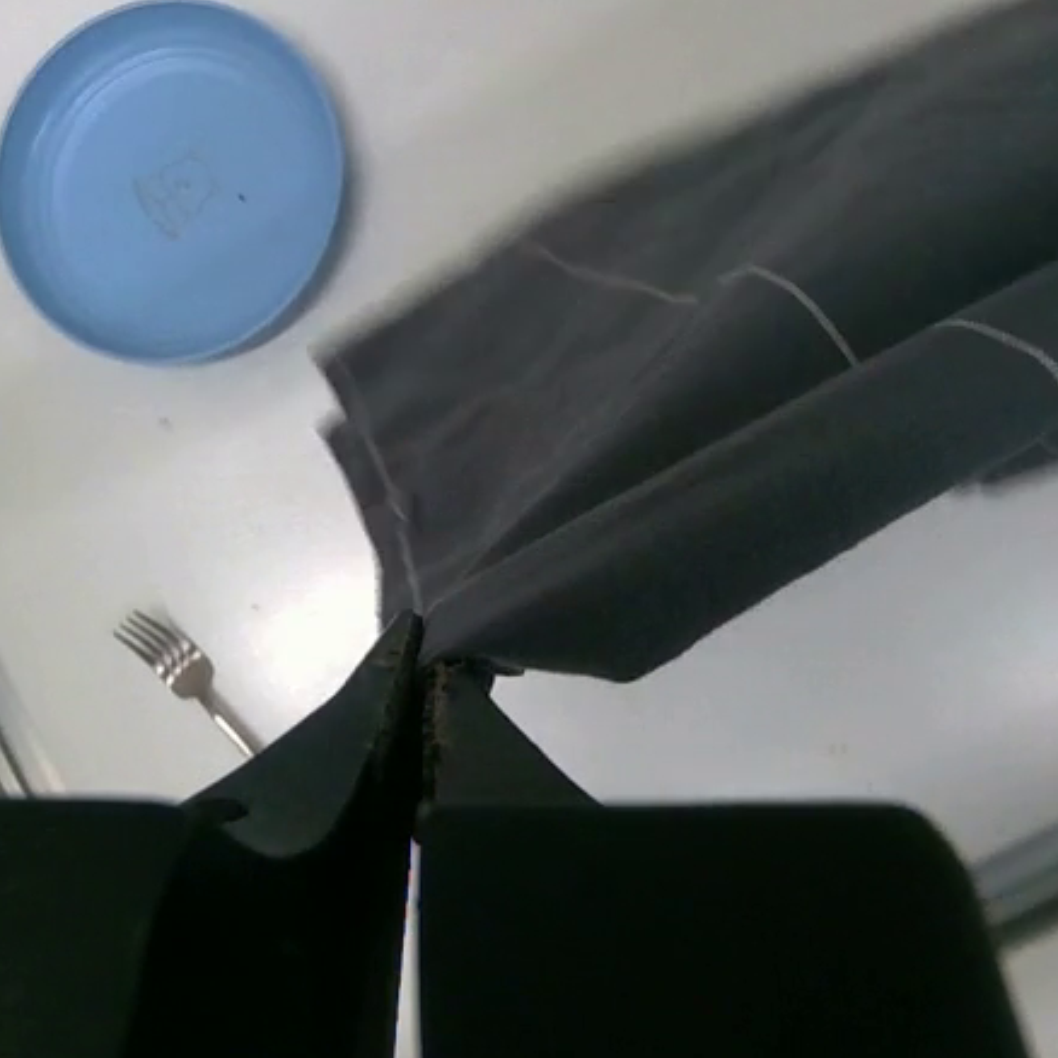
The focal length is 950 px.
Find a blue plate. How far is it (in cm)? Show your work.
Location: (167, 163)
Opposite edges: (169, 1), (169, 361)
Size in pixels = 361 - 1 = 360 px
Actual size ~ 20.1 cm
Depth = focal length * actual size / size in pixels = 950 * 20.1 / 360 = 53.0 cm
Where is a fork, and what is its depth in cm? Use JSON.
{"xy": [153, 638], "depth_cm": 53.7}
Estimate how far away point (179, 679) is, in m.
0.533
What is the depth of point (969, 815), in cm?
48.4
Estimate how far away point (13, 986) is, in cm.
3.0
